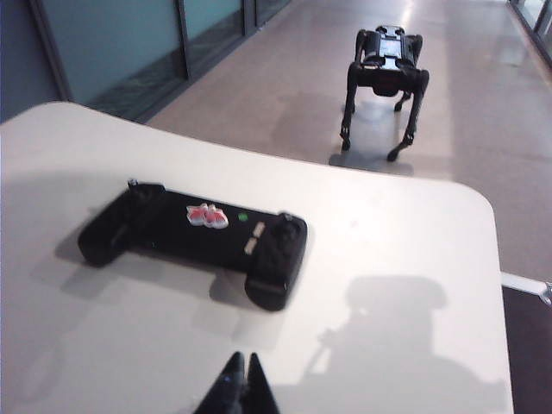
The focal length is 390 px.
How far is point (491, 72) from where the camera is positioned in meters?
2.73

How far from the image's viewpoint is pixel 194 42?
7.900 ft

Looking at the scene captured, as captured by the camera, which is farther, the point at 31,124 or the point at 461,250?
the point at 31,124

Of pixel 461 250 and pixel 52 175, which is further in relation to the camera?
pixel 52 175

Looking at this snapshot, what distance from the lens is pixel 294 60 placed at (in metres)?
2.80

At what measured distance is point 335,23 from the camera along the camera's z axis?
11.508ft

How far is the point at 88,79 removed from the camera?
1.64 metres

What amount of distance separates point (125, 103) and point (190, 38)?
2.273 feet

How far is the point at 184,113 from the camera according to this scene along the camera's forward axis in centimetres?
215.6

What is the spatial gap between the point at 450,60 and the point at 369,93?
0.91 meters

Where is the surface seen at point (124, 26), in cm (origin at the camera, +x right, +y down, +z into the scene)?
(-70.3, -80.7, 177.3)

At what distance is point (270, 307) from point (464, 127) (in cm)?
208.3

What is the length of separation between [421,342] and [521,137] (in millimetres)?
2088

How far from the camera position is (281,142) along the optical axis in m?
1.95

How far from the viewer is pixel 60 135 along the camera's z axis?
0.59 metres

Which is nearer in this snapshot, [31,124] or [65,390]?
[65,390]

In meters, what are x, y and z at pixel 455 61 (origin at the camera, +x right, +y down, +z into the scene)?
(1.271, -1.048, 2.867)
